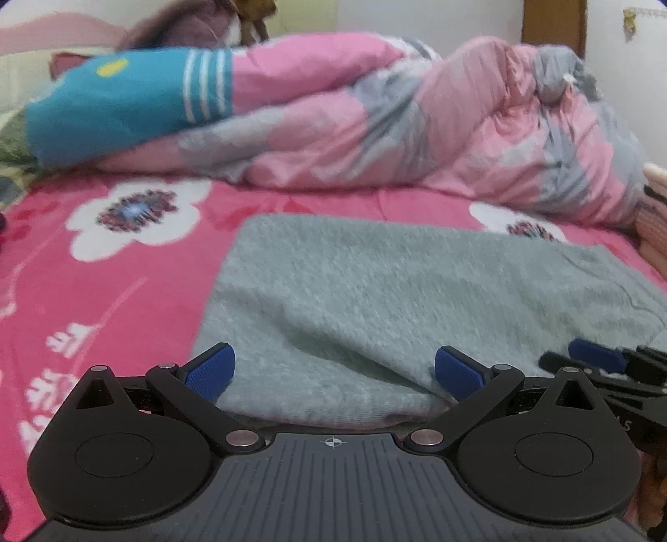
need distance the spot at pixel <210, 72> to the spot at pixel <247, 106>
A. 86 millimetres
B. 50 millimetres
A
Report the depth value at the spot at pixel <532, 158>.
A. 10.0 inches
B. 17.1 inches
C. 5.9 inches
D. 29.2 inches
B
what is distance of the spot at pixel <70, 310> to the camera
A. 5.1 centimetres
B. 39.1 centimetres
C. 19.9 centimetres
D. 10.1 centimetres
C
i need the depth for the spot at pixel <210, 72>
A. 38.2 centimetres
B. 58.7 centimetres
A
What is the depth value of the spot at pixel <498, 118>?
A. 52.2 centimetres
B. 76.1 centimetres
A
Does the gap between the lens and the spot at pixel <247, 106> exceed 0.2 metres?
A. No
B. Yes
B
